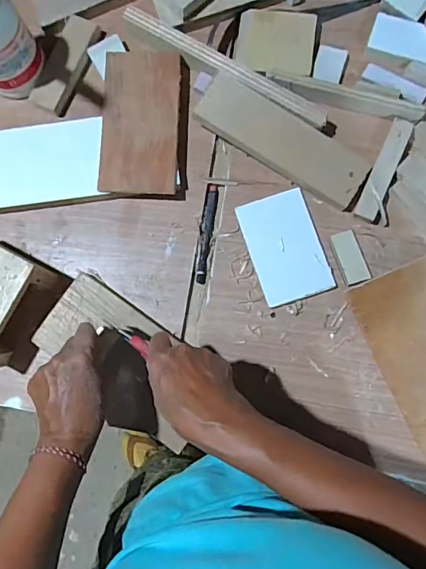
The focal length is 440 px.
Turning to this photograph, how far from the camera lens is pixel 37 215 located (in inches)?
21.09

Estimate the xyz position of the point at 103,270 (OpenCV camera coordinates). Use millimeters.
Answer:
(-129, -16, 520)

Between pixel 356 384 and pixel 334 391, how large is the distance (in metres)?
0.024

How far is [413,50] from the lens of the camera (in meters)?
0.532

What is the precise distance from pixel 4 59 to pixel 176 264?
29.7 centimetres

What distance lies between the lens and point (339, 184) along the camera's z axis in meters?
0.510

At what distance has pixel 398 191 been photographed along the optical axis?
0.513 metres

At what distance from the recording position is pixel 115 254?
1.717 ft

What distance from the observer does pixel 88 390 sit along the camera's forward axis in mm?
390

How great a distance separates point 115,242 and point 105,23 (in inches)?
11.13

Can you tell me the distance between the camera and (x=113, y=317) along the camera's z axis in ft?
1.619

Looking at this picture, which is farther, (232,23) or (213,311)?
(232,23)

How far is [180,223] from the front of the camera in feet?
1.719

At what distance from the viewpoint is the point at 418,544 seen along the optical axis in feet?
0.900

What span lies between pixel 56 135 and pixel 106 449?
0.950 meters

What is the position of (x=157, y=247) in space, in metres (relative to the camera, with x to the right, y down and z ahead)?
(-0.066, -0.043, 0.522)

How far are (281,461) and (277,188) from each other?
319mm

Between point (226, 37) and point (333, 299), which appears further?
point (226, 37)

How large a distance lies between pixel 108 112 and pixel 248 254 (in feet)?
0.785

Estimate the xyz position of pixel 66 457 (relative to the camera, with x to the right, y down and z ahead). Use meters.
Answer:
(-0.119, 0.140, 0.357)

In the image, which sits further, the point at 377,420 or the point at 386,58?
the point at 386,58
